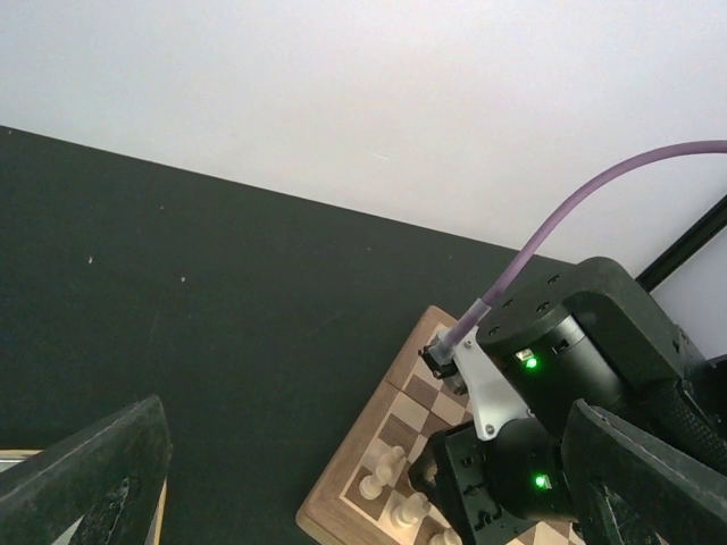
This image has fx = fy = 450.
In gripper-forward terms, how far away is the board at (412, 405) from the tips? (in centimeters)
24.4
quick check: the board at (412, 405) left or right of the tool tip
right
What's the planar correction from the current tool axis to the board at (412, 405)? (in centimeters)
right by 3.9, down by 21.1
